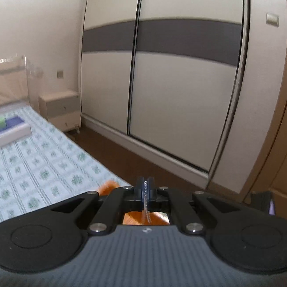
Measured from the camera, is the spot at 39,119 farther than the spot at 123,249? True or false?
True.
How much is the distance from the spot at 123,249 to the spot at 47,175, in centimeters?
About 57.2 centimeters.
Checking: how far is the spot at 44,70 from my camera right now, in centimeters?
About 149.6 centimeters.
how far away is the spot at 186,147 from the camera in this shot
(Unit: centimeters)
About 130.3 centimeters.
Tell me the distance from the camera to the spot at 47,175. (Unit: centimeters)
About 50.6 centimeters.
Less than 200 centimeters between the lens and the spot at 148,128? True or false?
True.
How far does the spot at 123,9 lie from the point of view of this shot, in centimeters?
About 114.9 centimeters.
